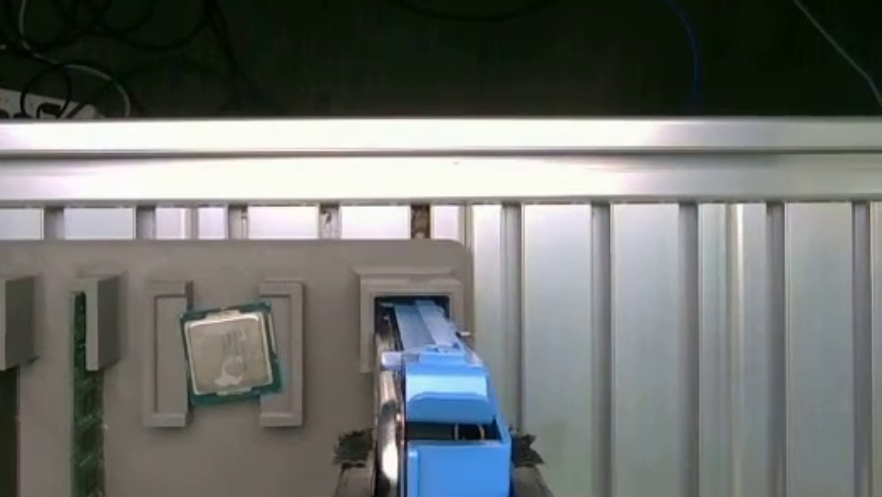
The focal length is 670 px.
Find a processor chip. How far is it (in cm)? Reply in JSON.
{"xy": [232, 351], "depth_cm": 26.7}
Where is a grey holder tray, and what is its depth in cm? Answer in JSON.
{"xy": [331, 375], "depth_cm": 28.0}
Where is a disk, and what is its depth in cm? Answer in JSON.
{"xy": [450, 467], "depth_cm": 13.1}
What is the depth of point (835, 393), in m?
0.295
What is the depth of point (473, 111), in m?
1.093
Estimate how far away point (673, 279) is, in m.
0.293
